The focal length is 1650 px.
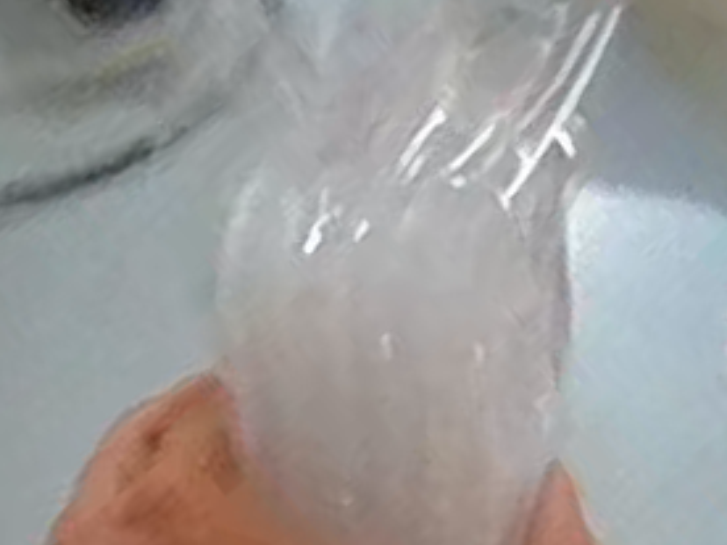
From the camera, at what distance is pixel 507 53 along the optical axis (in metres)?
0.60

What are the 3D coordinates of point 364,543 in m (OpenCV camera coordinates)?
(0.000, 0.046, 0.280)

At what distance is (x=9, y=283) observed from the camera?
1.723 ft

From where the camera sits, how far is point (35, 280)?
0.52m

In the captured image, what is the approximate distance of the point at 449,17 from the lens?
0.61m

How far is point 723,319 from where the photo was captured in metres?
0.51

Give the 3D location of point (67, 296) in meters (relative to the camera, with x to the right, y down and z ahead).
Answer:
(-0.089, 0.008, 0.517)

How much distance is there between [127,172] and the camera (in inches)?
21.61

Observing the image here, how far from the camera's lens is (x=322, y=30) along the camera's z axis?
0.61 metres

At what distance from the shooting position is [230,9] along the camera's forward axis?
0.62m

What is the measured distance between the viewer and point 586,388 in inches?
19.36

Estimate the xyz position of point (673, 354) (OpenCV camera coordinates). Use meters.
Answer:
(0.095, 0.025, 0.502)
